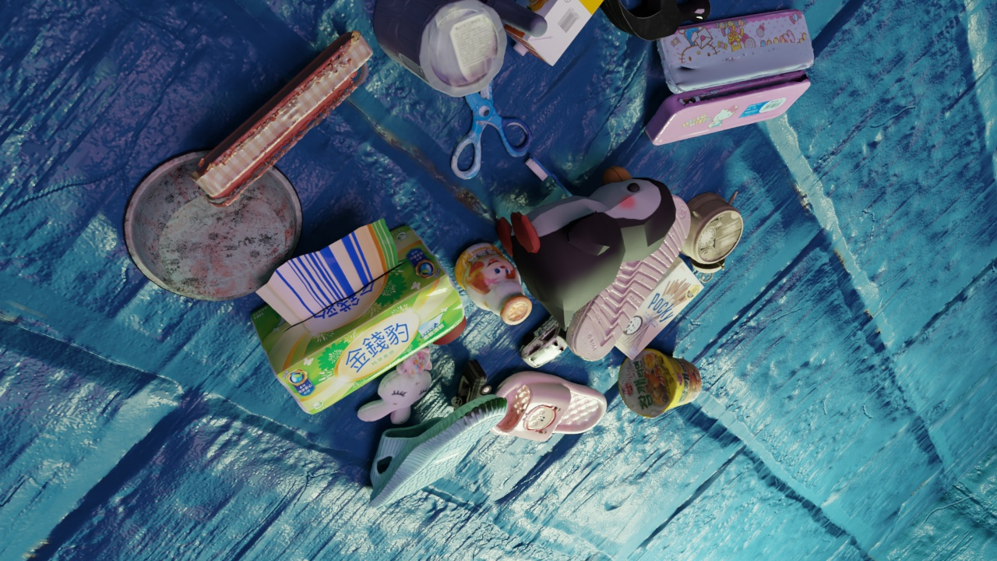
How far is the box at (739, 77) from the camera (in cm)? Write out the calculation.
Edge pixels: (646, 124), (809, 85)
Physical size: about 19.5 cm
Size in pixels = sqrt((809 - 646)^2 + (124 - 85)^2) = 168 px
Focal length: about 710 px
Depth = focal length * physical size / size in pixels = 710 * 19.5 / 168 = 82.4 cm
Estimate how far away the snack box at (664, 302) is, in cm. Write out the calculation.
Edge pixels: (691, 271), (618, 349)
Physical size: about 15.2 cm
Size in pixels = sqrt((691 - 618)^2 + (349 - 271)^2) = 107 px
Depth = focal length * physical size / size in pixels = 710 * 15.2 / 107 = 100.9 cm
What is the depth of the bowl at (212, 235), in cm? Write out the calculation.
Edge pixels: (123, 225), (301, 225)
Physical size: about 16.3 cm
Size in pixels = 301 - 123 = 178 px
Depth = focal length * physical size / size in pixels = 710 * 16.3 / 178 = 65.0 cm
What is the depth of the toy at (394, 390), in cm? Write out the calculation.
Edge pixels: (428, 347), (369, 421)
Physical size: about 11.4 cm
Size in pixels = sqrt((428 - 369)^2 + (421 - 347)^2) = 95 px
Depth = focal length * physical size / size in pixels = 710 * 11.4 / 95 = 85.2 cm
